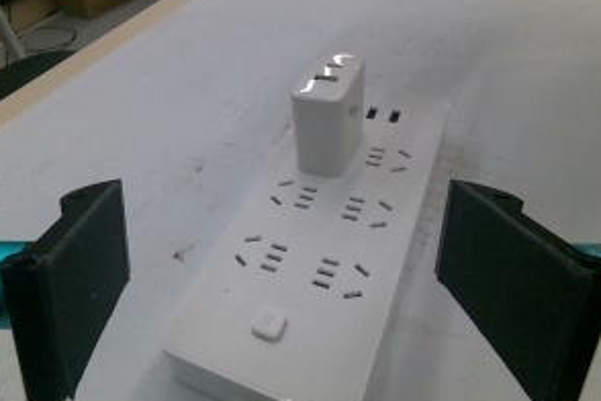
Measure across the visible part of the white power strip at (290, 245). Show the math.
Actual size ≈ 8.5 cm
Opposite edges: (228, 227), (400, 279)
Size in pixels = √((400 - 228)² + (279 - 227)²) = 180 px
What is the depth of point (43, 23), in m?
2.41
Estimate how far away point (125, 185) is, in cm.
31.0
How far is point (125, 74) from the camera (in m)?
0.43
